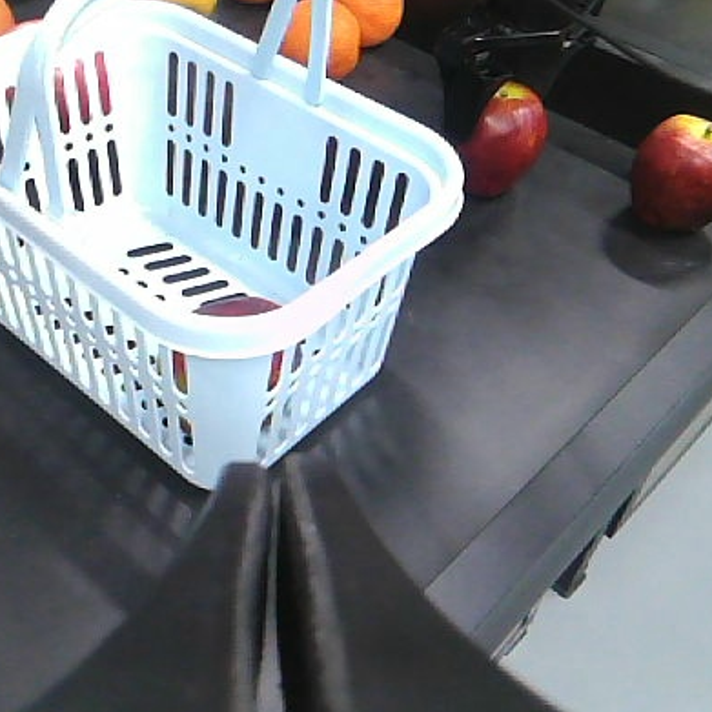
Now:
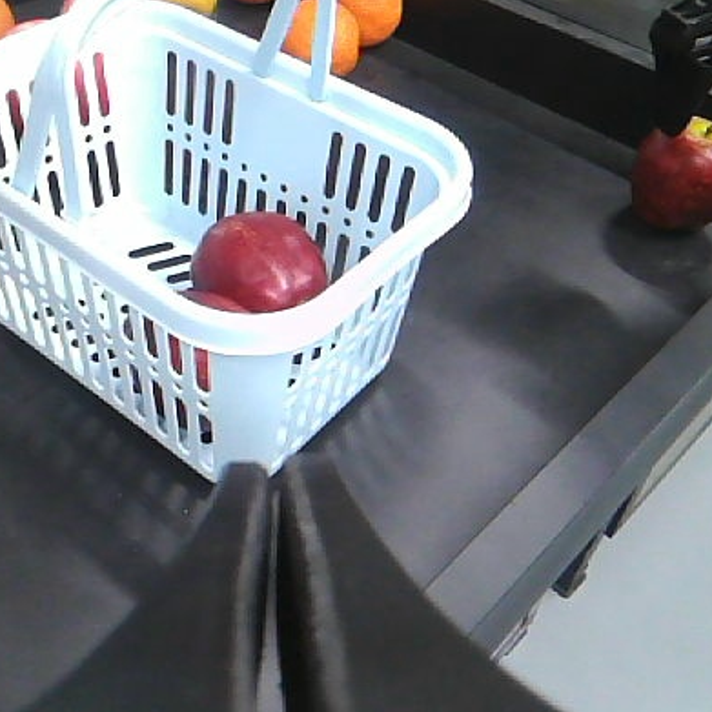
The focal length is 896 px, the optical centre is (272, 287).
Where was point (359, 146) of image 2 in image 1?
[354, 151]
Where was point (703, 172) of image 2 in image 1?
[702, 172]
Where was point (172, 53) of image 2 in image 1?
[173, 54]
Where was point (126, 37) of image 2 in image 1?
[125, 36]
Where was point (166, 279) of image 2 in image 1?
[163, 279]
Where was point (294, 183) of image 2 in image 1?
[290, 186]
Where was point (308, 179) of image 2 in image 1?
[304, 183]
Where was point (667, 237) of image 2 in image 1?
[666, 238]
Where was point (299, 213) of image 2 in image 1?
[296, 217]
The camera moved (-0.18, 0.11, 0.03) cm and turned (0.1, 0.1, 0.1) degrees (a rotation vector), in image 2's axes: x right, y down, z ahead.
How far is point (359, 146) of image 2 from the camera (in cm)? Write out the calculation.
Same point in image 1: (354, 151)
Lens distortion: small
Corrected for the turn = (354, 151) rotated by (-0.1, -0.1, -0.1) degrees = (352, 152)
Disparity in x = 352 - 359 = -7 px, too small to triangulate
Depth ≈ 51.1 cm
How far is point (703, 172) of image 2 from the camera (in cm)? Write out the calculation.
Same point in image 1: (702, 172)
Lens distortion: small
Corrected for the turn = (702, 172) rotated by (-0.1, -0.1, -0.1) degrees = (700, 173)
Disparity in x = 700 - 703 = -3 px, too small to triangulate
Depth ≈ 61.0 cm
